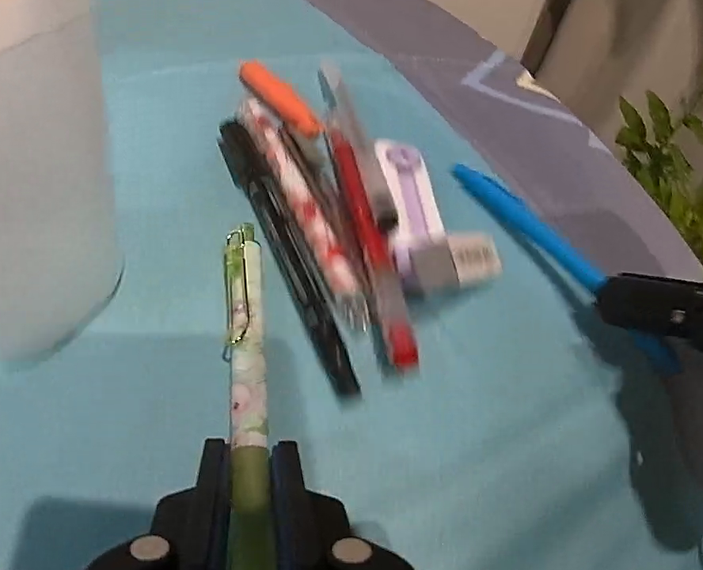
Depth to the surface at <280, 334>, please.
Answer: Roughly 6.0in.
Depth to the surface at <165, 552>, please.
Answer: Roughly 2.7in.
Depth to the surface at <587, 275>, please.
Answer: Roughly 7.3in.
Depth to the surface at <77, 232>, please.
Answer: Roughly 4.4in.
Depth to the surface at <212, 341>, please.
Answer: Roughly 5.7in.
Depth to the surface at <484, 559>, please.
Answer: Roughly 4.8in.
